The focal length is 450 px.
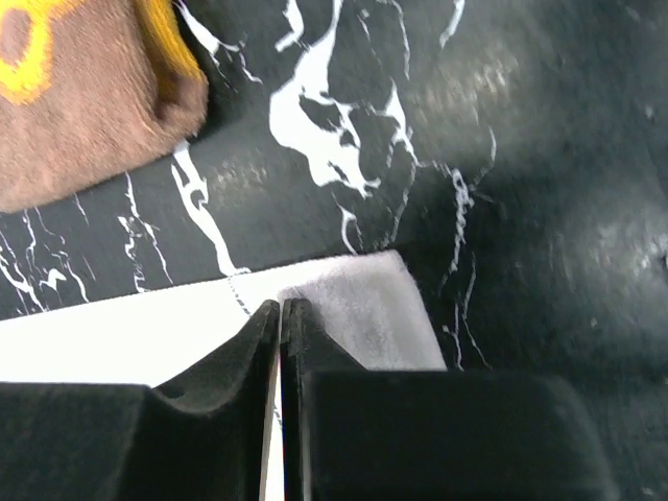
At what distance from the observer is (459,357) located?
0.134 m

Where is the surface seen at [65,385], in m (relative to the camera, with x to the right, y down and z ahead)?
(-0.020, 0.010, 0.032)

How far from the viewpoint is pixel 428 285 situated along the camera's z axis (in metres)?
0.131

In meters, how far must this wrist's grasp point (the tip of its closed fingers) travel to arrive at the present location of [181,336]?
0.061

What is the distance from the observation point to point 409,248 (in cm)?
13.0

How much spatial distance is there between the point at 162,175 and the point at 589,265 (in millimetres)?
136

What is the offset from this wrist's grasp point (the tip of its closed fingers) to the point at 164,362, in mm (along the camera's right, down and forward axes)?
(-57, 31, 46)

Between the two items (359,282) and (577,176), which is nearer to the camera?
(577,176)

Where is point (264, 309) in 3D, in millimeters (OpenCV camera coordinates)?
(-20, 17, 126)

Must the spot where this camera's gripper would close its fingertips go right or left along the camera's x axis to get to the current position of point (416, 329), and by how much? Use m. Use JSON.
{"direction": "right", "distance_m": 0.042}

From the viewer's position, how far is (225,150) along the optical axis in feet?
0.475

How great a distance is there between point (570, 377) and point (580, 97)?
7.1 cm

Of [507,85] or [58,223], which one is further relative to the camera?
[58,223]

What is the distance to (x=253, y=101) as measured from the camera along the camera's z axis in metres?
0.135

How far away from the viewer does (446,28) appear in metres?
0.108

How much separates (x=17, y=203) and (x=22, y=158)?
0.119 feet

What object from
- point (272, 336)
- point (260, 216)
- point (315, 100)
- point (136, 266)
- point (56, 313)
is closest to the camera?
point (272, 336)

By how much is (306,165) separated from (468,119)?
47mm

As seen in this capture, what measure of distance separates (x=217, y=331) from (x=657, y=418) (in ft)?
0.455

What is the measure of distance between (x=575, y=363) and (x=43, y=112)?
0.562 feet

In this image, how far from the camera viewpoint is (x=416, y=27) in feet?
0.362

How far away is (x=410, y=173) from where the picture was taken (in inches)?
4.82

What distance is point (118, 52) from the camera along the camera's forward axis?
119mm

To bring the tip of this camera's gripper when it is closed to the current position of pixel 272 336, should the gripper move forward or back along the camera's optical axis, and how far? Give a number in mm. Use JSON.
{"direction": "back", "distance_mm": 43}

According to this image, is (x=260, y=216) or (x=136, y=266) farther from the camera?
(x=136, y=266)

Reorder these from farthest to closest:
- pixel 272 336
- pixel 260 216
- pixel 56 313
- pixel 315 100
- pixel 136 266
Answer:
pixel 56 313, pixel 136 266, pixel 260 216, pixel 315 100, pixel 272 336

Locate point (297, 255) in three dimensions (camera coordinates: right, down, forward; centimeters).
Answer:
(-1.2, 0.2, 14.6)
